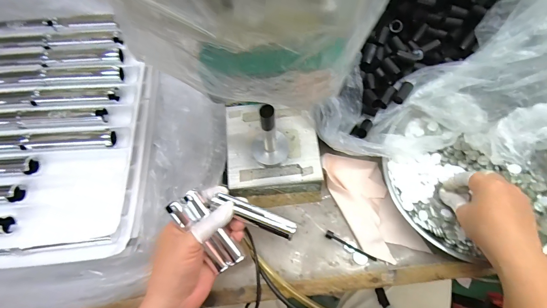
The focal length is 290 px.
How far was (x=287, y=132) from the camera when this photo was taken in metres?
0.40

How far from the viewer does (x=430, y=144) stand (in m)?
0.41

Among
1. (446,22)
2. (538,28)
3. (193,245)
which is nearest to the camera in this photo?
(193,245)

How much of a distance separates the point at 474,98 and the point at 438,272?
0.23 meters

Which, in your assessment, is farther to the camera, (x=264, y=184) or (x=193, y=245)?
(x=264, y=184)

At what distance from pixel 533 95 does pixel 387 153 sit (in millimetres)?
205

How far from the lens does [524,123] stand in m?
0.34

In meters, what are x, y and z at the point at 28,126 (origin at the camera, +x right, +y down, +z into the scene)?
(-0.278, -0.032, 0.332)

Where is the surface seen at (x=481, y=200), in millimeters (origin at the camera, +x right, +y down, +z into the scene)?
(233, 51, 326)

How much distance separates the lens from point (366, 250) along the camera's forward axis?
14.98 inches

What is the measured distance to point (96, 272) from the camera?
0.34 meters

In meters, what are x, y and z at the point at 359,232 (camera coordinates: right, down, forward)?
(0.114, 0.104, 0.388)

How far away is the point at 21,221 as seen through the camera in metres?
0.31

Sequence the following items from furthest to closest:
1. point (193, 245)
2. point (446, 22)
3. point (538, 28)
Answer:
1. point (446, 22)
2. point (538, 28)
3. point (193, 245)

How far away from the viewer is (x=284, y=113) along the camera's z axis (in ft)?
1.34

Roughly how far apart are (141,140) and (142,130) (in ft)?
0.04

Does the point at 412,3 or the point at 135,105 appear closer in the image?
the point at 135,105

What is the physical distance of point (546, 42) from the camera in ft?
1.10

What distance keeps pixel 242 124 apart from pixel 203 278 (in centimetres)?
20.2

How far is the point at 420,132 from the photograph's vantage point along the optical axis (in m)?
0.43

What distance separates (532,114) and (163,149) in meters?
0.44

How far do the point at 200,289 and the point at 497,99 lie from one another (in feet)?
1.42

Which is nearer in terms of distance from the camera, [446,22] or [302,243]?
[302,243]
